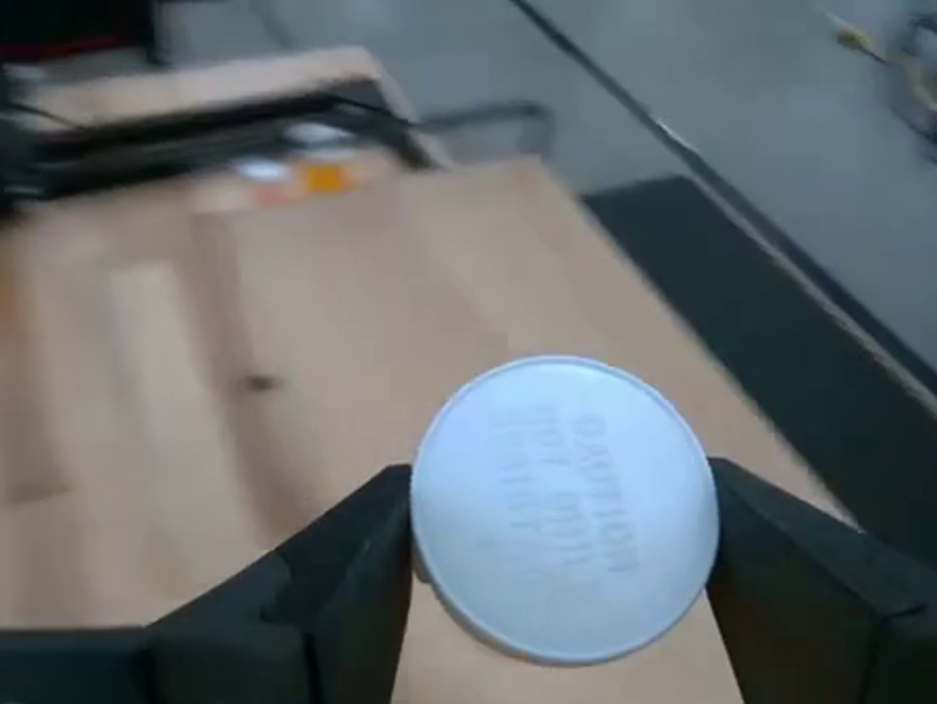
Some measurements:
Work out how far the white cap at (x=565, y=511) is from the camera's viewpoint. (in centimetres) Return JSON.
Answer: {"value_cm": 9.2}
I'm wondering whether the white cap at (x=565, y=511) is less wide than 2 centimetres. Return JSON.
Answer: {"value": false}
